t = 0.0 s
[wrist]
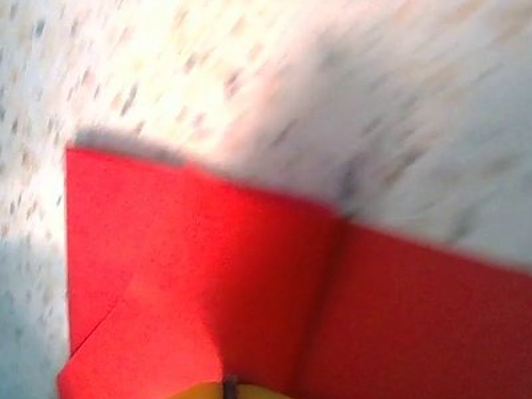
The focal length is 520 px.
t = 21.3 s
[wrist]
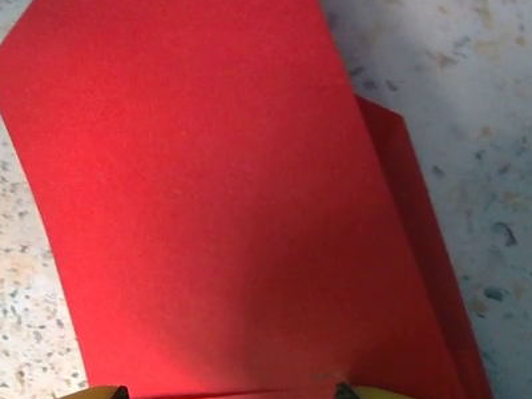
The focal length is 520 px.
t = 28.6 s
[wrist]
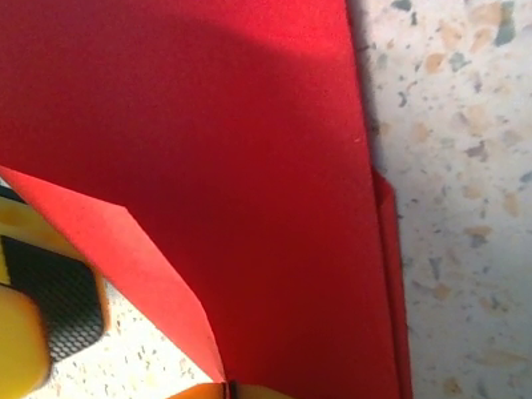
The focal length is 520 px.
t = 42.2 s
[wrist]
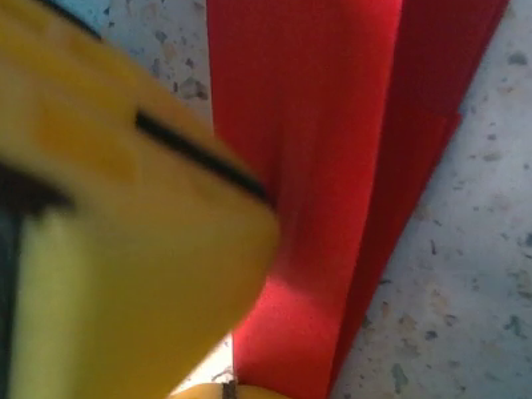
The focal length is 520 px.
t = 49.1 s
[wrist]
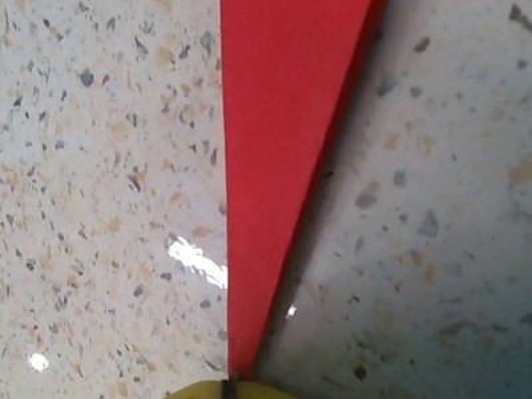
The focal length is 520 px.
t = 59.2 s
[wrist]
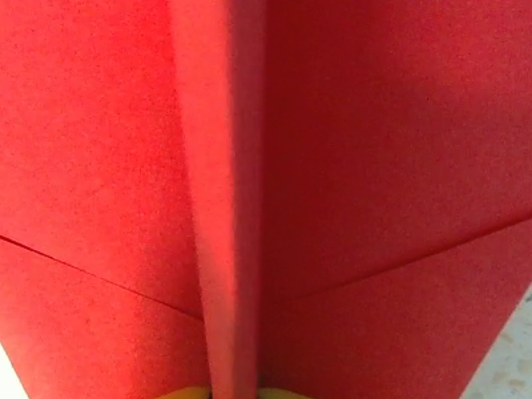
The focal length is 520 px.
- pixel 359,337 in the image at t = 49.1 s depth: 0.08 m
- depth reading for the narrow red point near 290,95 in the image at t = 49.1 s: 0.08 m
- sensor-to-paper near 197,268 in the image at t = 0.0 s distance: 0.09 m
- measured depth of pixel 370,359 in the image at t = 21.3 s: 0.09 m
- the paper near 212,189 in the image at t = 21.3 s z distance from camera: 0.11 m
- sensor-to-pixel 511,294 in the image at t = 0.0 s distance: 0.06 m
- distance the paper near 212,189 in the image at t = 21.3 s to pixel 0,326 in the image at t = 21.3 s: 0.09 m
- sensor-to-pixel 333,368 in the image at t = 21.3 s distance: 0.10 m
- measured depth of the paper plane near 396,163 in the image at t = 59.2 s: 0.08 m
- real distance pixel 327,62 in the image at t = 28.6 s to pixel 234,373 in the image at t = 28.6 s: 0.06 m
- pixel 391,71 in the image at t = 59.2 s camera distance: 0.08 m
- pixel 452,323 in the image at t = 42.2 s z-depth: 0.07 m
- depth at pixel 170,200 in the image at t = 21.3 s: 0.11 m
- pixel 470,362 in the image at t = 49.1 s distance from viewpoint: 0.07 m
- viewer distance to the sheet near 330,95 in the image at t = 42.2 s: 0.07 m
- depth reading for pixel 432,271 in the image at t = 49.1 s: 0.08 m
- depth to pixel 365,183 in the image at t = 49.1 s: 0.08 m
